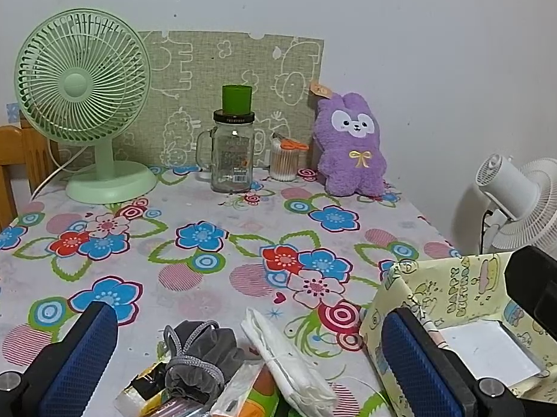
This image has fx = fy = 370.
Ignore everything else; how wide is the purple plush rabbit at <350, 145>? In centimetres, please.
Something like 13.8 centimetres.
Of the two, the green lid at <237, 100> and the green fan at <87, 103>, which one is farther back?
It would be the green lid.
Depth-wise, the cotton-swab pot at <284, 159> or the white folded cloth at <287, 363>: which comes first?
I'd say the white folded cloth.
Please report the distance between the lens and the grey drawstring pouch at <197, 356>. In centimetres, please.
Its depth is about 24.1 centimetres.
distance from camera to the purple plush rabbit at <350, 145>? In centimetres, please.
Approximately 67.7 centimetres.
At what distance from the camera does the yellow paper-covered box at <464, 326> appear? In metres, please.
0.350 metres or so.
